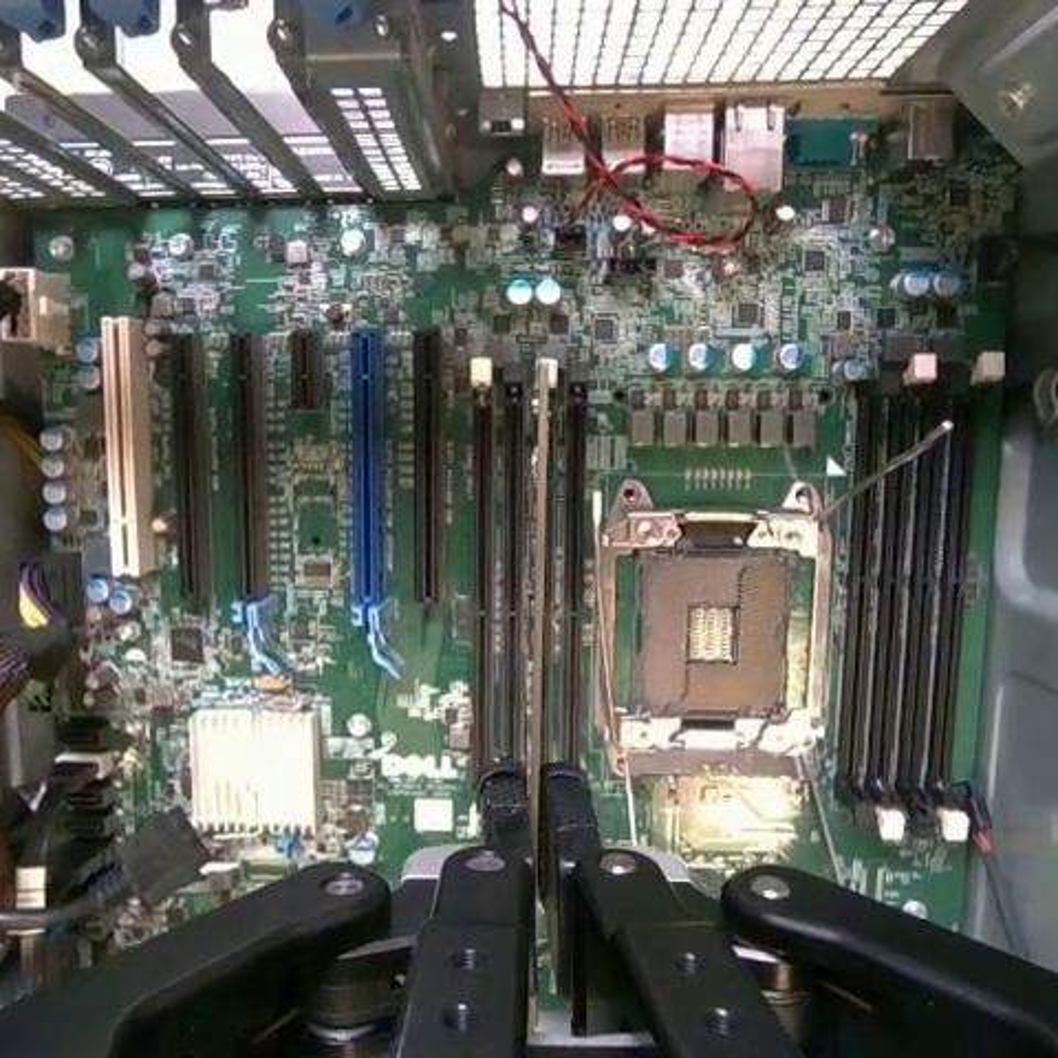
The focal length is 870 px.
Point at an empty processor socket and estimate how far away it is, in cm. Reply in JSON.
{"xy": [715, 627], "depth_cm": 29.2}
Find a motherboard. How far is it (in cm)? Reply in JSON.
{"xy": [305, 331], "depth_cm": 28.6}
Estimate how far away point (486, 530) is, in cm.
29.3
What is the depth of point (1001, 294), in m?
0.275
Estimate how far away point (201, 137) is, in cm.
22.7
